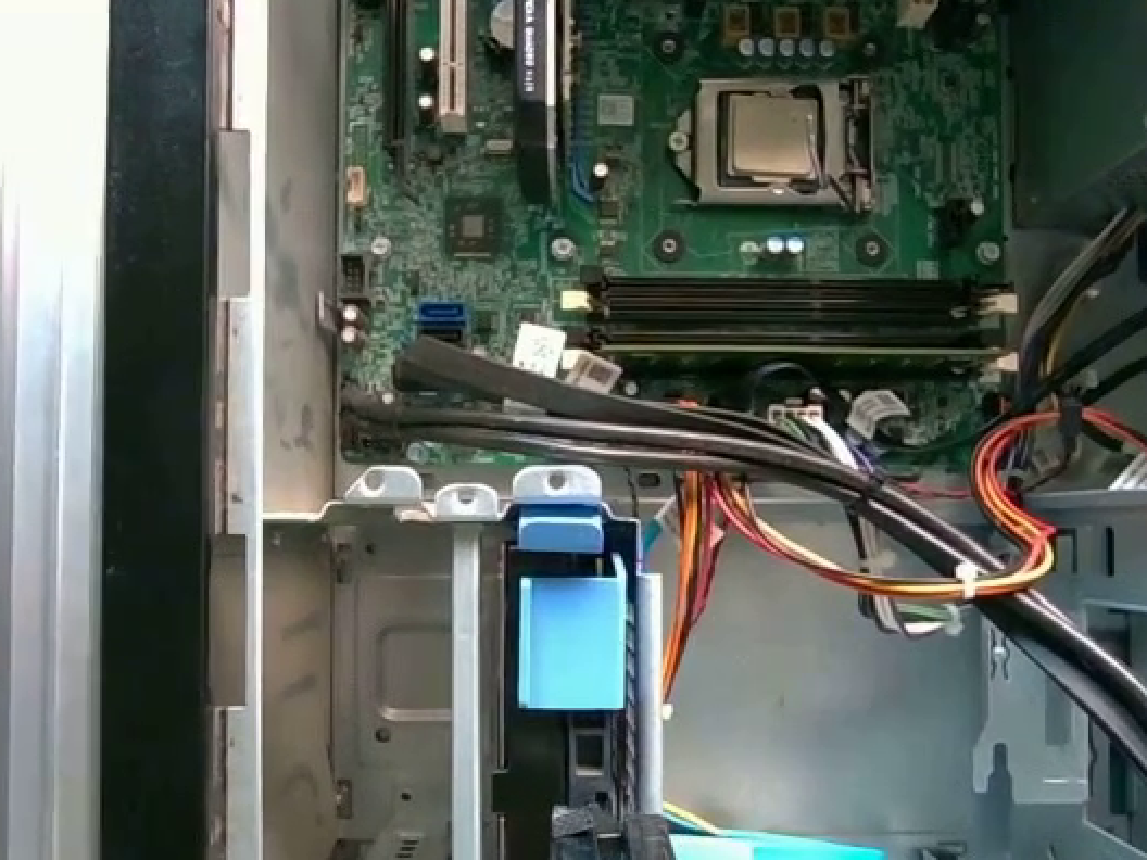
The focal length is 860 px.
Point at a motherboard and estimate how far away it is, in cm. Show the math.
Location: (637, 185)
Edge pixels: (342, 210), (1006, 210)
Size in the image = 1006 - 342 = 664 px
Physical size ≈ 24.6 cm
Distance = focal length * physical size / size in the image = 860 * 24.6 / 664 = 31.9 cm
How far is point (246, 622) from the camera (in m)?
0.160
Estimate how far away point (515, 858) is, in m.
0.173
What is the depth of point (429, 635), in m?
0.324
